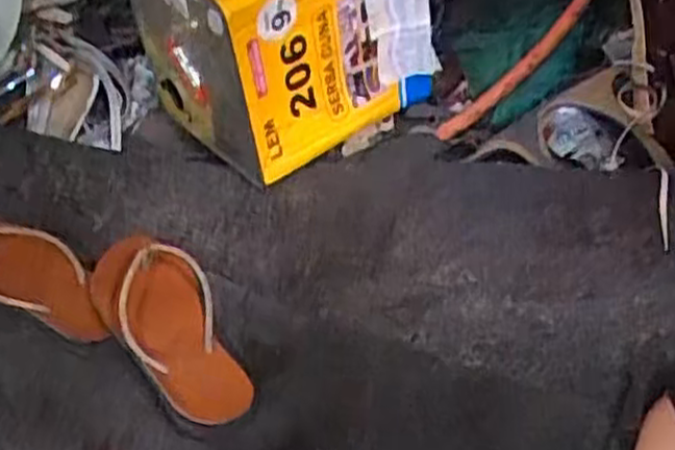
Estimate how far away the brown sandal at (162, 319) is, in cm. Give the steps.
Endpoints: (117, 242), (235, 420)
Physical size ≈ 19.5 cm
Size in the image = √((235 − 117)² + (420 − 242)²) = 214 px
Focal length ≈ 810 px
Depth = focal length × physical size ÷ size in the image = 810 × 19.5 ÷ 214 = 73.8 cm
